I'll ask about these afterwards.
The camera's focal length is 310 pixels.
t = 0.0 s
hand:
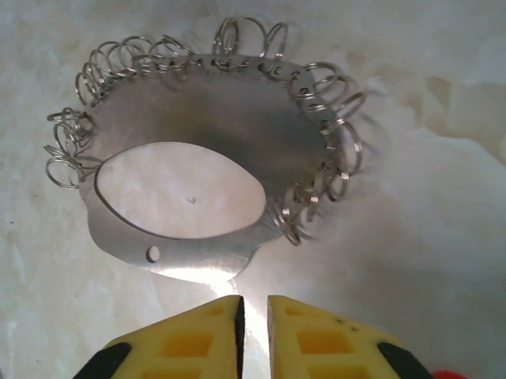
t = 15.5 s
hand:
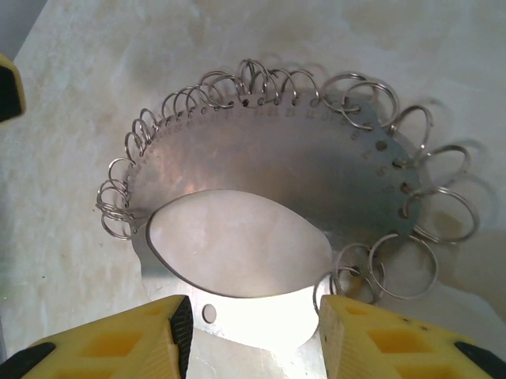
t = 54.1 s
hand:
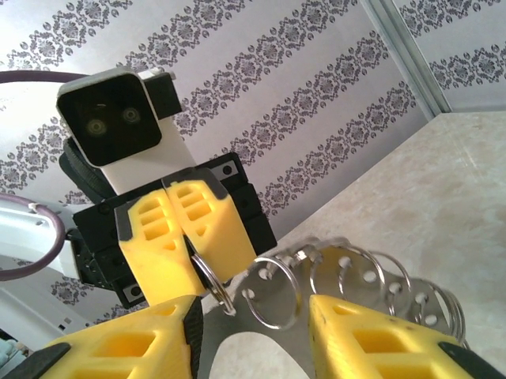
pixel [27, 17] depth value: 59.7 cm
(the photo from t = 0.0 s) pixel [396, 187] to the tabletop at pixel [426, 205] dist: 1.3 cm
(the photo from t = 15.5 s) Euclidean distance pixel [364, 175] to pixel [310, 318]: 6.1 cm
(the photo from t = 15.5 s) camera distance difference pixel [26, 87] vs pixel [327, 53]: 20.9 cm
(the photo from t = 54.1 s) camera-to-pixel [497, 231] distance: 35.7 cm
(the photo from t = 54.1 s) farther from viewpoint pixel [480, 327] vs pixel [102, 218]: Pixel [480, 327]
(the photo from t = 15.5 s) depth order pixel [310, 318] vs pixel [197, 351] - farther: Pixel [197, 351]
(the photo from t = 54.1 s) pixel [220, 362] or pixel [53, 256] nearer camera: Pixel [53, 256]
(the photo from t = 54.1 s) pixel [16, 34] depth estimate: 60.1 cm
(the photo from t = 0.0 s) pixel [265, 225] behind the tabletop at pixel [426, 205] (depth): 2.5 cm
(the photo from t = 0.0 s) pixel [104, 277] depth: 17.7 cm
